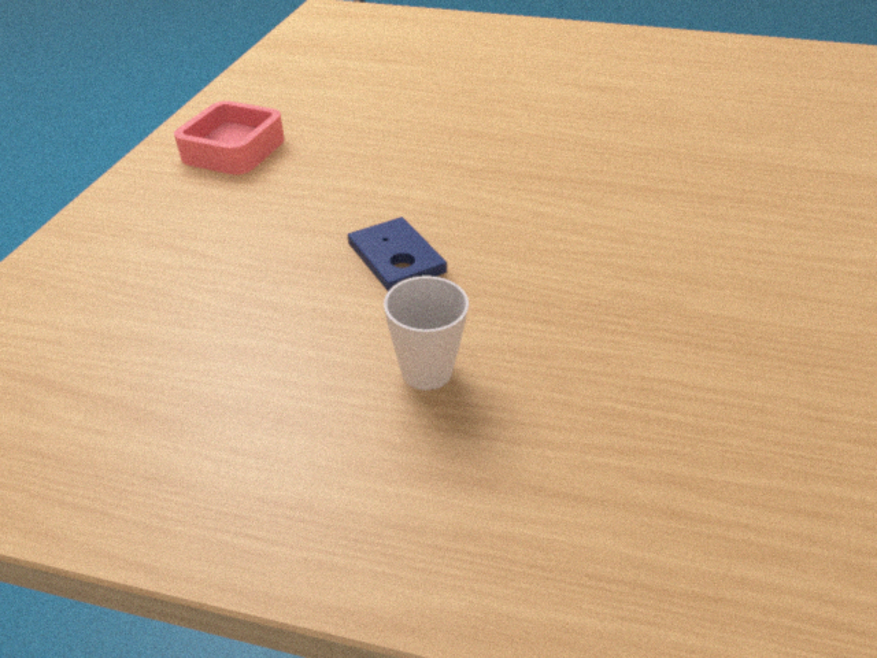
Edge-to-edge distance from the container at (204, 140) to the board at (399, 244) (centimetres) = 13.8
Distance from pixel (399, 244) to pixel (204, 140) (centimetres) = 20.6
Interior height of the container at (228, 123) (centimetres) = 1.7
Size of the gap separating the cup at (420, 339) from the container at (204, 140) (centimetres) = 25.4
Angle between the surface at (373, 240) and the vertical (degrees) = 90
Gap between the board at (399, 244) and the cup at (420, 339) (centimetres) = 5.9
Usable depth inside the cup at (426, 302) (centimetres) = 5.0
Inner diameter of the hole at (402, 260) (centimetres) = 1.7
